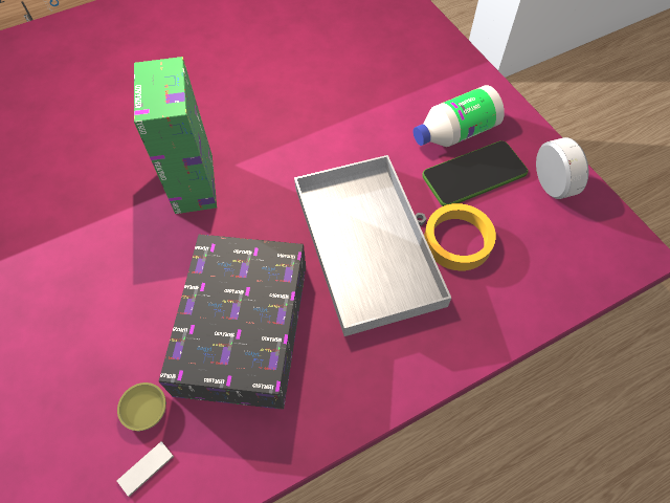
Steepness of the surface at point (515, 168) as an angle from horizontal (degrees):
0°
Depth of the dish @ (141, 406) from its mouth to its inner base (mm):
11 mm
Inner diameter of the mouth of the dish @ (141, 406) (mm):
53 mm
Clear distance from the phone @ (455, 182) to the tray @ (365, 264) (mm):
46 mm
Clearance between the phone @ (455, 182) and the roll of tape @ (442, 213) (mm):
10 mm
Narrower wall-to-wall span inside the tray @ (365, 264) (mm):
141 mm
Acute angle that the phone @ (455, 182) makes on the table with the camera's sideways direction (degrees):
25°
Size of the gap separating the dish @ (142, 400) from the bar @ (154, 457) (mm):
20 mm
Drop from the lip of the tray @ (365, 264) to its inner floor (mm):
26 mm
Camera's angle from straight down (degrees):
30°
